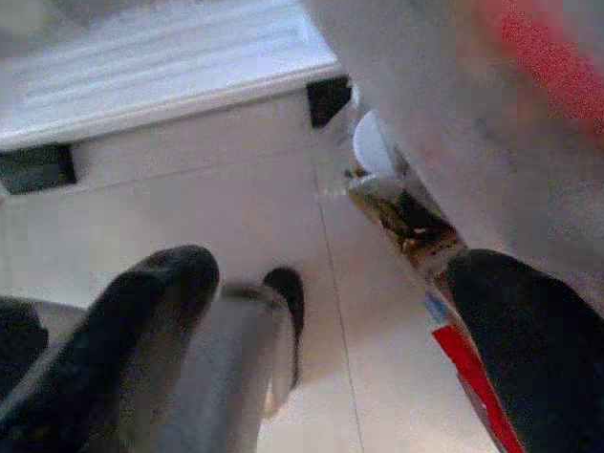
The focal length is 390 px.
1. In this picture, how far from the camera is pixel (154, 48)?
Estimated at 0.533 m.
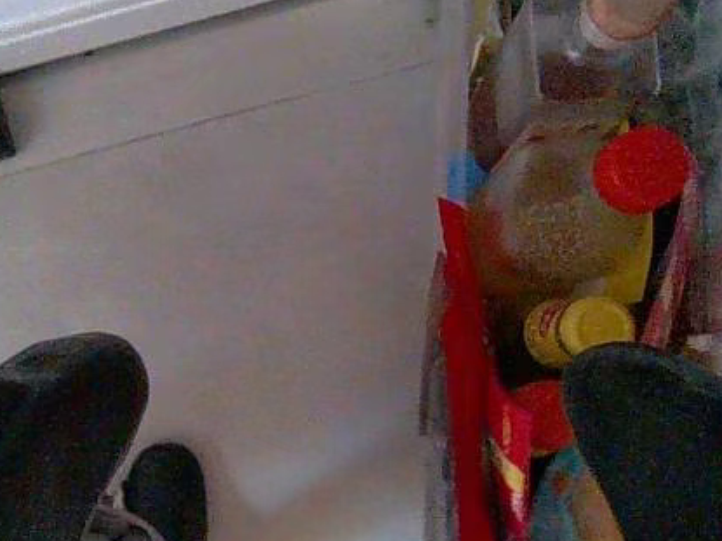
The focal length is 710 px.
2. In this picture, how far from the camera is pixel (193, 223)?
Estimated at 0.638 m.
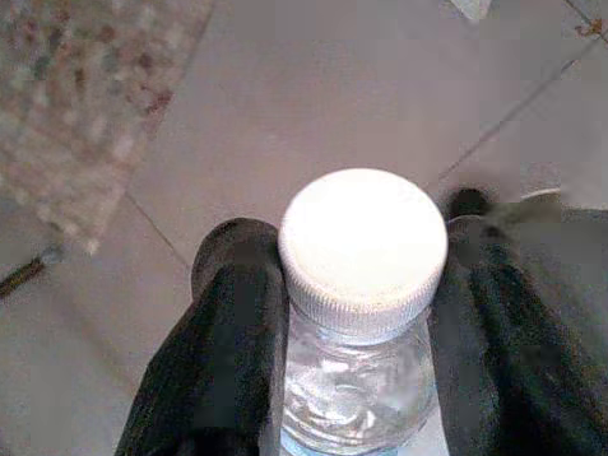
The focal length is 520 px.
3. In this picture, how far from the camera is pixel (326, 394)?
Estimated at 0.111 m.
